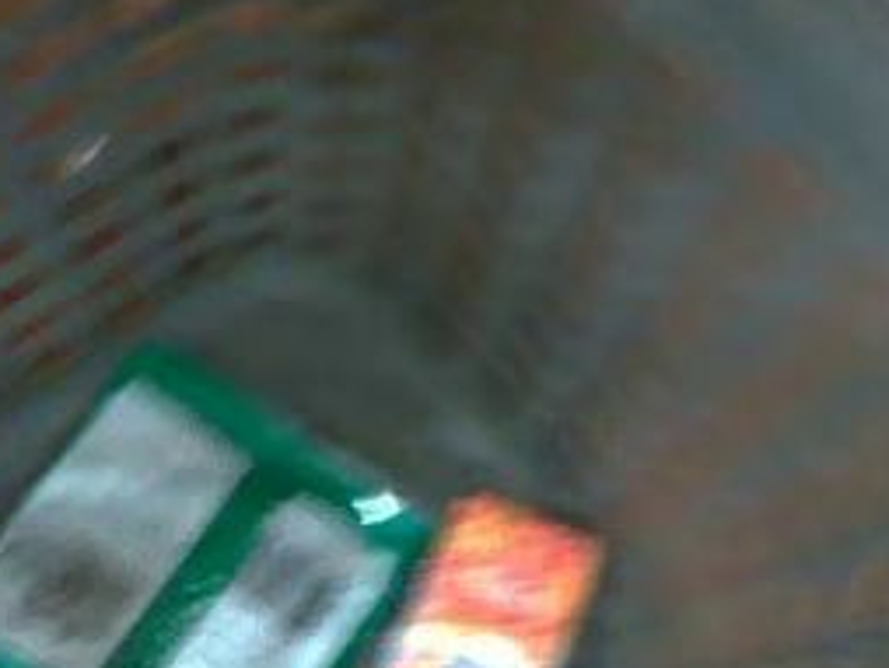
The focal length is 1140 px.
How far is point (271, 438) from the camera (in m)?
0.456
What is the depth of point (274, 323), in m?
0.476
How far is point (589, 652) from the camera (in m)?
0.428
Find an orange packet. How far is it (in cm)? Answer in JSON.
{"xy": [498, 603], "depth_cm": 41.8}
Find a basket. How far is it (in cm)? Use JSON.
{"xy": [484, 138], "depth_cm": 34.0}
